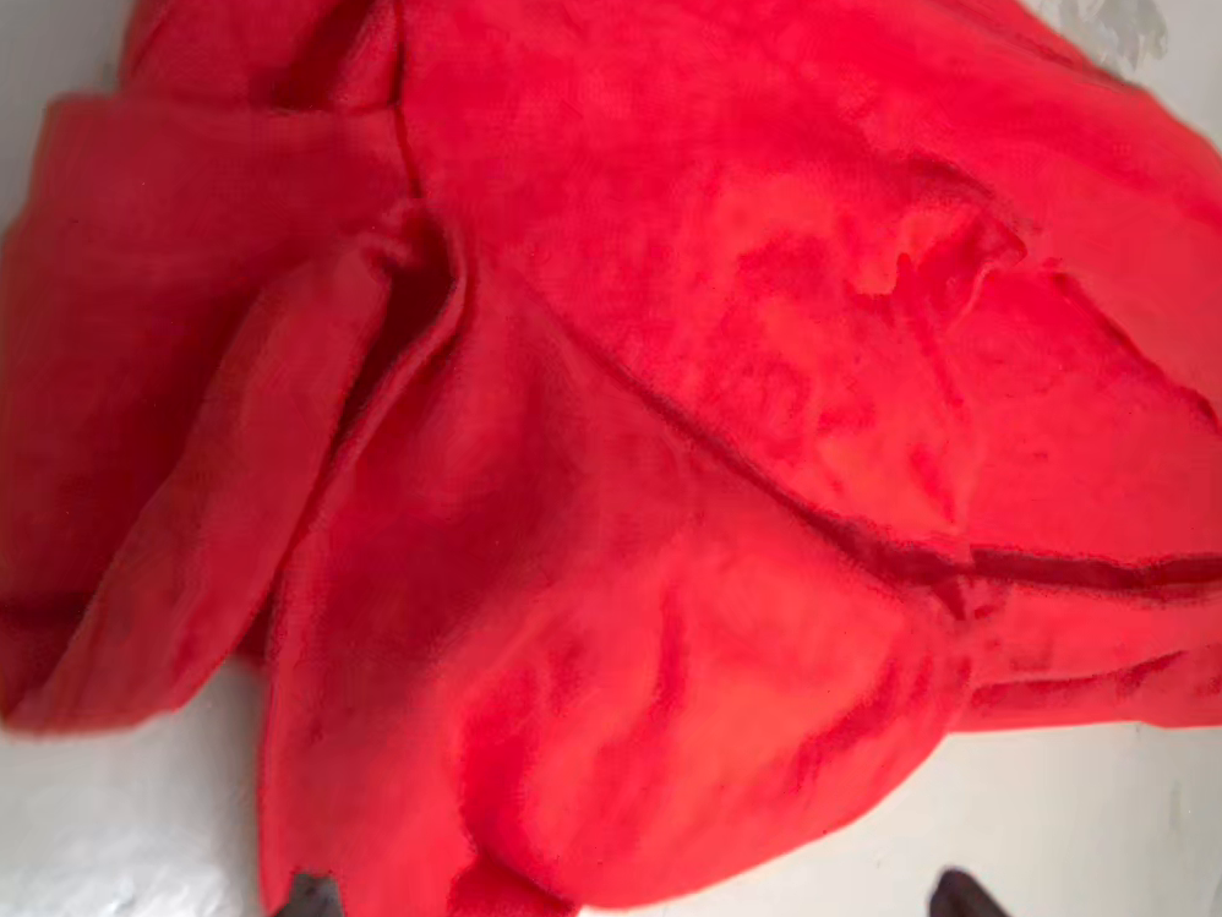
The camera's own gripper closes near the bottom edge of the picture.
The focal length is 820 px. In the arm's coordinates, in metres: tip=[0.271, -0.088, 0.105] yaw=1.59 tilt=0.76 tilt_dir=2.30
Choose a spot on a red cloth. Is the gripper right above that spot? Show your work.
Red cloth: at (644, 353)
Where the gripper would land: (430, 757)
Offset right in the image ≈ 0.064 m
Offset up in the image ≈ 0.071 m
Image right, in the arm's axes = (cos(yaw), sin(yaw)) = (cos(1.59), sin(1.59)) = (-0.019, 1.000)
Image up, in the arm's axes = (-sin(yaw), cos(yaw)) = (-1.000, -0.019)
Move = offset right * image right + offset up * image up = 0.064 * (-0.019, 1.000) + 0.071 * (-1.000, -0.019) = (-0.072, 0.063) m
New position = tip + move = (0.271, -0.088) + (-0.072, 0.063) = (0.199, -0.025) m
Length of the move = sqrt((-0.072)^2 + 0.063^2) = 0.096 m
Lined up (within 0.02 m)? 0.096 >= 0.02, so no
